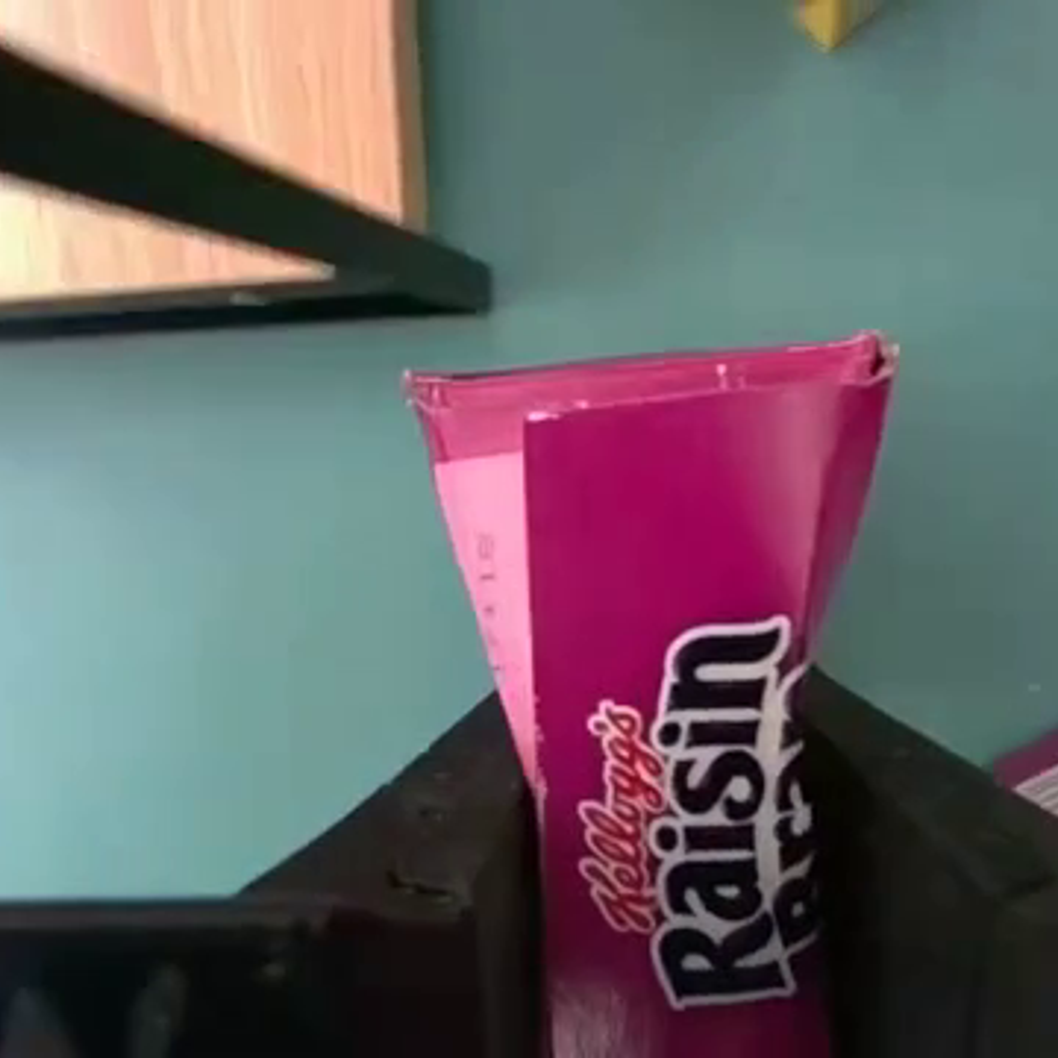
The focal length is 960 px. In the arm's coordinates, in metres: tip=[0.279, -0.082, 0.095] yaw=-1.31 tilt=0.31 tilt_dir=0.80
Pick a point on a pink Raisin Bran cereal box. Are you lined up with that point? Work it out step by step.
Pink Raisin Bran cereal box: at (665, 733)
Going straight down, the gripper lands at: (667, 705)
Offset right in the picture ≈ 0.003 m
Offset up in the picture ≈ 0.007 m (as if seen from straight overhead; perspective puts the point's pixel below the landing spot)
Picture right, in the arm's axes = (cos(yaw), sin(yaw)) = (cos(-1.31), sin(-1.31)) = (0.258, -0.966)
Picture up, in the arm's axes = (-sin(yaw), cos(yaw)) = (0.966, 0.258)
Move = offset right × picture right + offset up × picture up = 0.003 × (0.258, -0.966) + 0.007 × (0.966, 0.258) = (0.008, -0.001) m
Goal = tip + move = (0.279, -0.082) + (0.008, -0.001) = (0.287, -0.083) m
Length of the move = √(0.008² + (-0.001)²) = 0.008 m
Lined up (within 0.02 m)? 0.008 < 0.02, so yes
